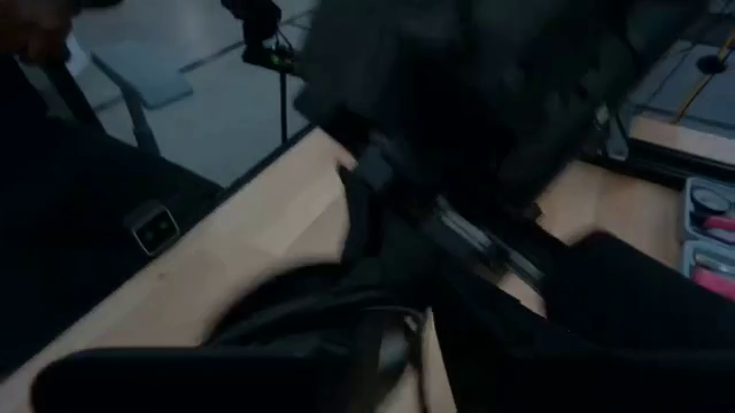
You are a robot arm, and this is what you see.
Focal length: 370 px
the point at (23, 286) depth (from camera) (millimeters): 419
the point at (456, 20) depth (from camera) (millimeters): 77
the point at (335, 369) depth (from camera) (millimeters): 47
